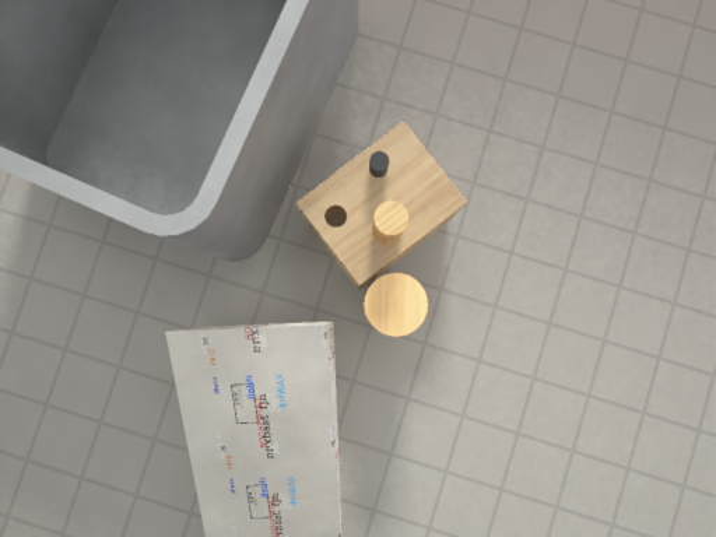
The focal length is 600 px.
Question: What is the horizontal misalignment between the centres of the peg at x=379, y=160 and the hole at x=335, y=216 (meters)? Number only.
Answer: 0.035

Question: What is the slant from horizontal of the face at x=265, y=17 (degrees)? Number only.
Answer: 0

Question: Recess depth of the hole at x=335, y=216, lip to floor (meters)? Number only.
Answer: 0.024

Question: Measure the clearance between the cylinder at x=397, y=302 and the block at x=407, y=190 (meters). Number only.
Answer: 0.003

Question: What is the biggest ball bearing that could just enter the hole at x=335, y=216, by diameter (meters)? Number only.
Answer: 0.012

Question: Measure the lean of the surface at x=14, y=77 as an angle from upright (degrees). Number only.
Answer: 0

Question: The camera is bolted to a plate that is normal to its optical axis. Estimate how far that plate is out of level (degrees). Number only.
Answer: 4

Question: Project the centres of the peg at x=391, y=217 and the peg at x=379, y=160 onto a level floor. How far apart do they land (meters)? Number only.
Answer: 0.034

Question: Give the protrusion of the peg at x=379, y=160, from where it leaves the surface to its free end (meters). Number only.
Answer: 0.017

